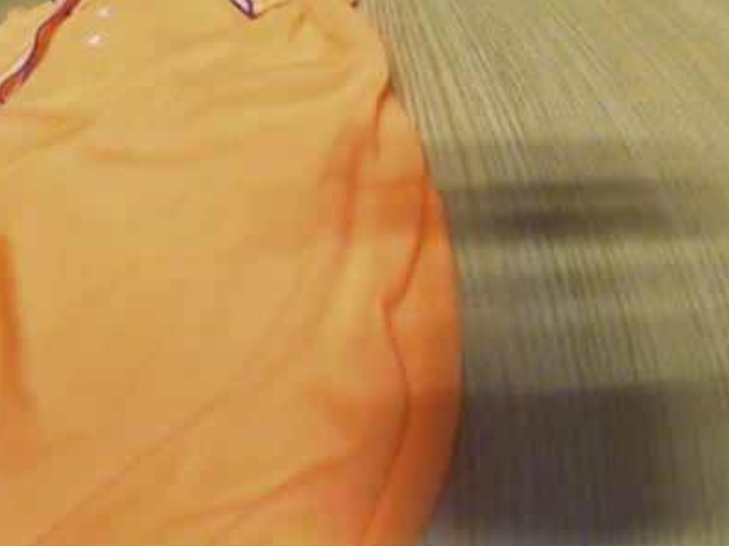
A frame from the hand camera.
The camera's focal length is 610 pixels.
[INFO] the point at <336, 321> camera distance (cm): 14.8
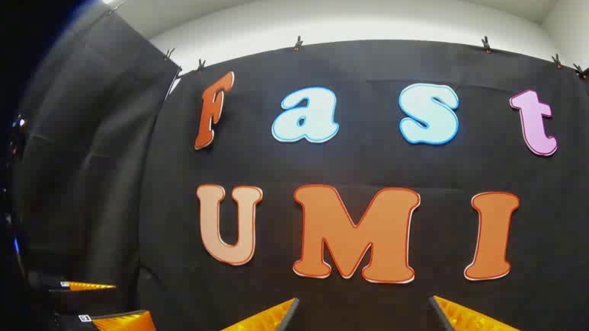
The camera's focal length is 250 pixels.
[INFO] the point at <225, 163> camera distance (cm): 80.6
